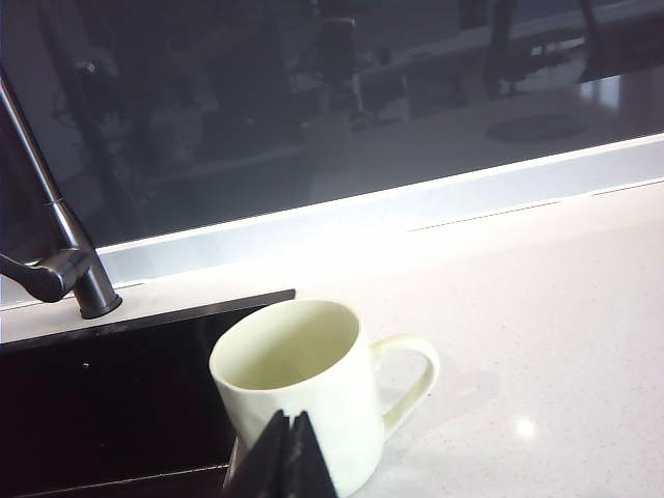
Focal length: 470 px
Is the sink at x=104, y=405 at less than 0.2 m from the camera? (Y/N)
N
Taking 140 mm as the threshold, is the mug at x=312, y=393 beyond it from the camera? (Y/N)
Y
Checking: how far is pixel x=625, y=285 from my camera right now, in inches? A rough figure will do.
about 16 in
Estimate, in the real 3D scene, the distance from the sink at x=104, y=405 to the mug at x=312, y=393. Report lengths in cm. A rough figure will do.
about 26 cm
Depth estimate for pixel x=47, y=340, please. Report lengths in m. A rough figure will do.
about 0.52 m
